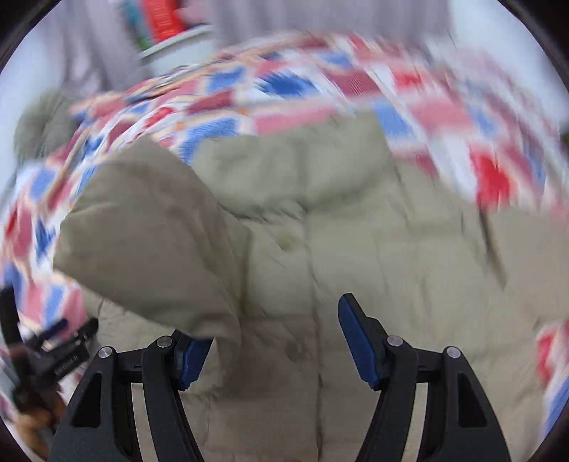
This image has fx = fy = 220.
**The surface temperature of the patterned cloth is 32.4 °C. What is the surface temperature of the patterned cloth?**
The surface temperature of the patterned cloth is 32.4 °C.

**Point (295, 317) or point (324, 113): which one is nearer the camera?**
point (295, 317)

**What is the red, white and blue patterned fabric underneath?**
the greenish-beige garment

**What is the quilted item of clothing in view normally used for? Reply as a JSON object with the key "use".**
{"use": "keeping the wearer warm"}

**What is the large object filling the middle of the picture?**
a padded jacket

